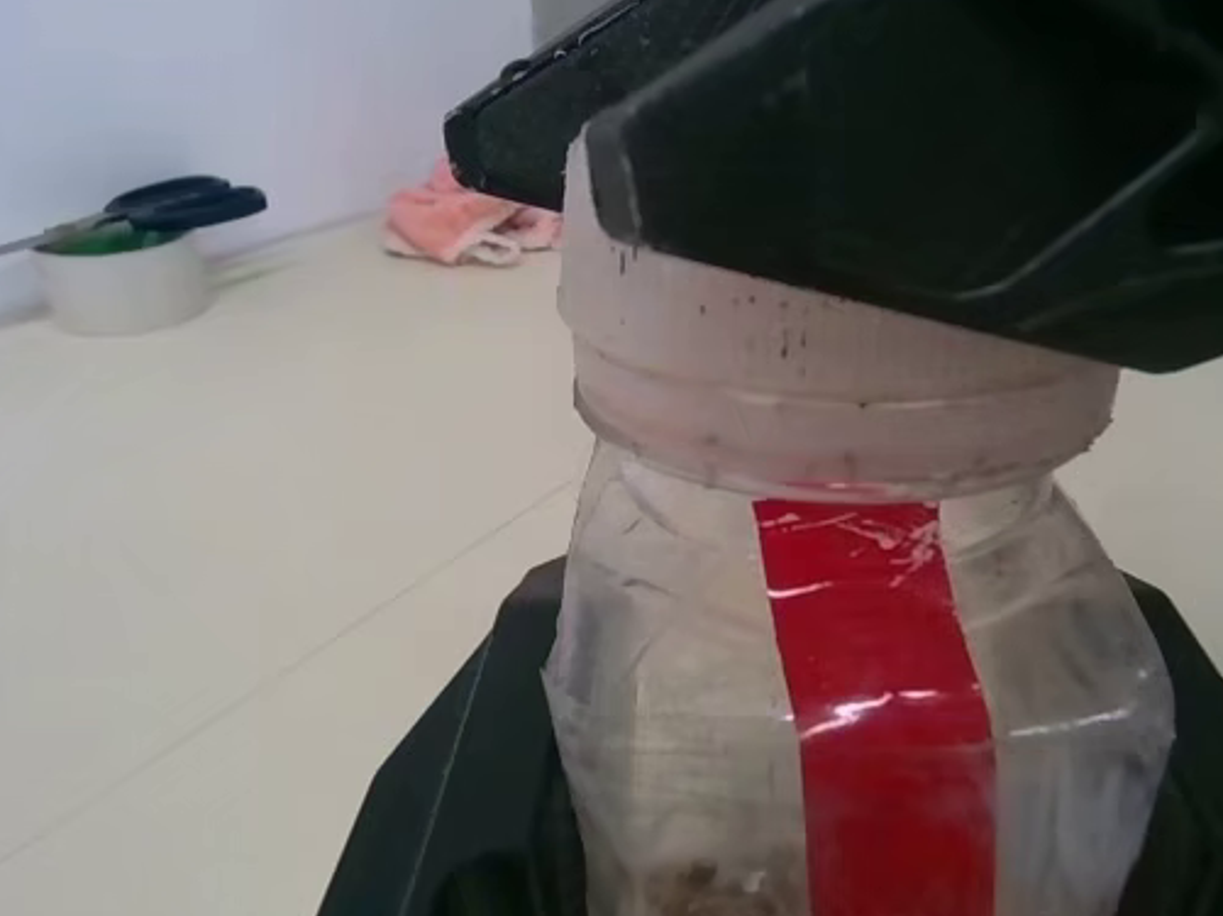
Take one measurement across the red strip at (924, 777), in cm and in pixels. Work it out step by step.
True span ≈ 1.1 cm
Edges: (806, 791), (993, 770)
Apparent span = √((993 − 806)² + (791 − 770)²) = 188 px
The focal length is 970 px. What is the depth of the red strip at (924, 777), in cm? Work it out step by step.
Distance = focal length × true span ÷ apparent span = 970 × 1.1 ÷ 188 = 5.7 cm
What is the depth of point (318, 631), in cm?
31.3
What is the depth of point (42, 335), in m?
0.522
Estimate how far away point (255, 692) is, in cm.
28.8
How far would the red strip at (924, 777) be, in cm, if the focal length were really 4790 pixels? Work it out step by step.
Distance = focal length × true span ÷ apparent span = 4790 × 1.1 ÷ 188 = 28.0 cm
